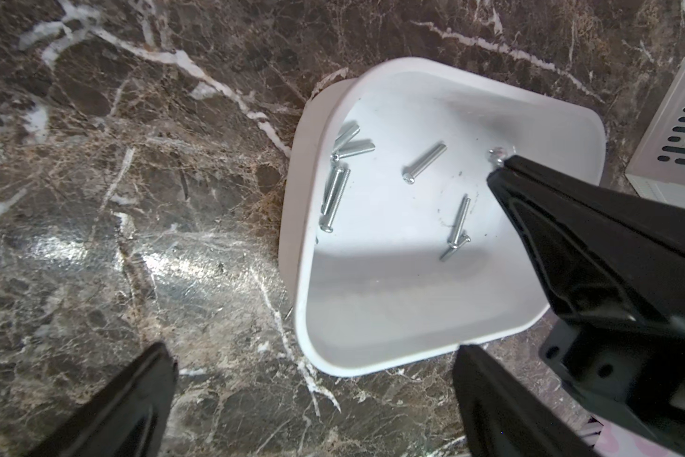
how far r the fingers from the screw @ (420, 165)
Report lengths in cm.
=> 18.1 centimeters.
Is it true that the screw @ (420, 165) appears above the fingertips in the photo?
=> Yes.
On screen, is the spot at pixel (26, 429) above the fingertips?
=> No.
